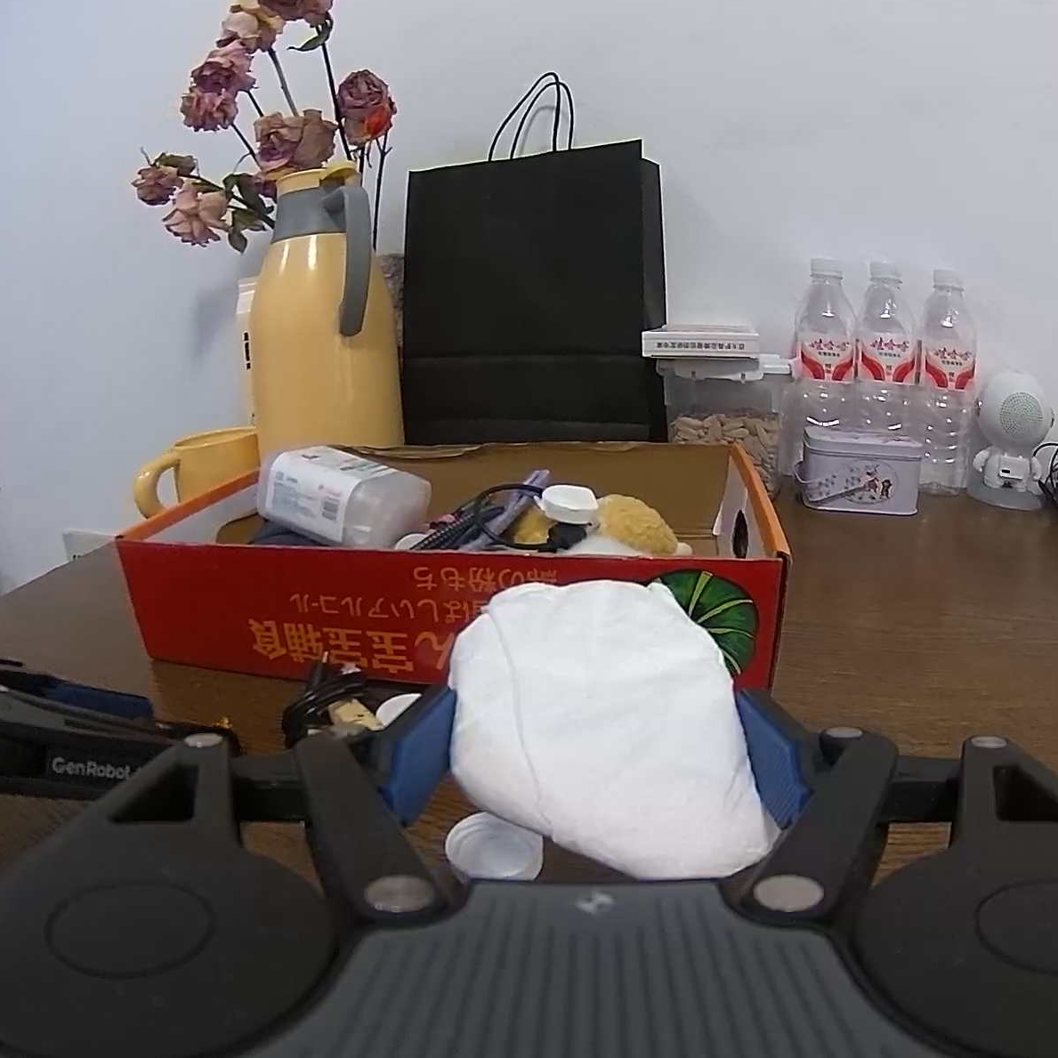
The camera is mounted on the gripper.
**Question:** Bucketing x into two bins where bin 0 is the right half, which does the part of the box located at x=213, y=598 fall in, column 0 or column 1?
**Answer:** Column 1

**Question:** In normalised coordinates running from -1 at the left edge to +1 at the right edge, is the bottle located at x=949, y=336's horizontal coordinate negative or positive?
**Answer:** Positive

**Question:** The box located at x=213, y=598 would linger in the frame longest under a pan in which direction, right or left?
**Answer:** Left

